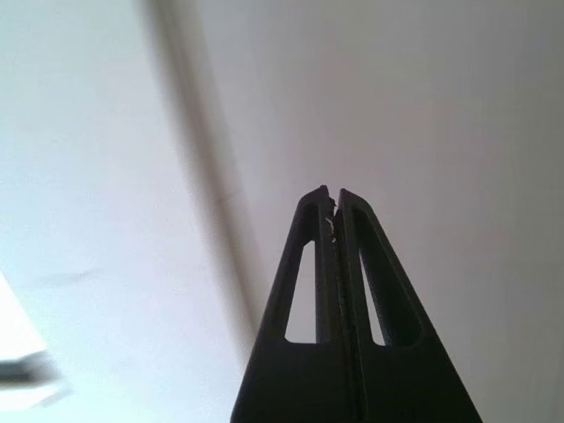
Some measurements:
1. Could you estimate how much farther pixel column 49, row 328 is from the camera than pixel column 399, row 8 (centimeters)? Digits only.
27.3
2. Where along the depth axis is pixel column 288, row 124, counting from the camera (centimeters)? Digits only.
61.0
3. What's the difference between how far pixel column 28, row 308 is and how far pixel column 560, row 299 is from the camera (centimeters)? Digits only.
10.7
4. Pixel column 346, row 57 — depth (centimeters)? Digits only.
56.1
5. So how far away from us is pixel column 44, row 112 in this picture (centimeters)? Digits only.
61.5
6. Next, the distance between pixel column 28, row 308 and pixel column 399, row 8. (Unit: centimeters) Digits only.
73.0
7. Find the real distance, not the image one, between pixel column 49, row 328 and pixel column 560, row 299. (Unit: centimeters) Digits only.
82.7
